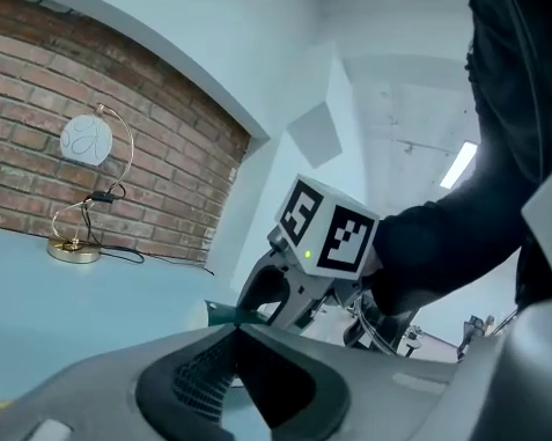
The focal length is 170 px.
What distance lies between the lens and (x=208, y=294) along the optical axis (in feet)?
1.616

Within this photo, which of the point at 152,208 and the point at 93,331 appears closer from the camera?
the point at 93,331

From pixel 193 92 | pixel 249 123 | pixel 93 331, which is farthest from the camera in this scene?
pixel 249 123

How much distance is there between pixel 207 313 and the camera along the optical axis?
15.1 centimetres

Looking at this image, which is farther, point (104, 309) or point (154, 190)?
point (154, 190)

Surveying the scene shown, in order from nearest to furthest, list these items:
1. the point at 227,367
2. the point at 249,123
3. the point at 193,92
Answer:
the point at 227,367
the point at 193,92
the point at 249,123

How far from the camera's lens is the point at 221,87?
0.552m

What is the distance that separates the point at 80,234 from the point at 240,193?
2.231 ft

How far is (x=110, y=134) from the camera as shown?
312 millimetres

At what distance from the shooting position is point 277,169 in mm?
831

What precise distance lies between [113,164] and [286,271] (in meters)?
0.617

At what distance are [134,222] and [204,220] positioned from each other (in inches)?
12.76

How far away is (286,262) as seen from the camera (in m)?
0.202

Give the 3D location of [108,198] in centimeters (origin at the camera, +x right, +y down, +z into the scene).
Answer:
(-43.7, -7.3, 33.4)

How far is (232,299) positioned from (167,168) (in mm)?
546

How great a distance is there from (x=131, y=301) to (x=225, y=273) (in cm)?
50.1

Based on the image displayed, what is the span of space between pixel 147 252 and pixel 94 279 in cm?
32.9

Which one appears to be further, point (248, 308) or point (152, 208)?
point (152, 208)

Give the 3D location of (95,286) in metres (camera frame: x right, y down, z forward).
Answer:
(-0.376, 0.133, 0.230)

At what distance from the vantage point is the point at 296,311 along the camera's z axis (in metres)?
0.158

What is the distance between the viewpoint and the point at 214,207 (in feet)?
2.687

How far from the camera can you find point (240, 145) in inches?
34.01

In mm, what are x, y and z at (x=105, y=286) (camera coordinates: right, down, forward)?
(-371, 140, 254)
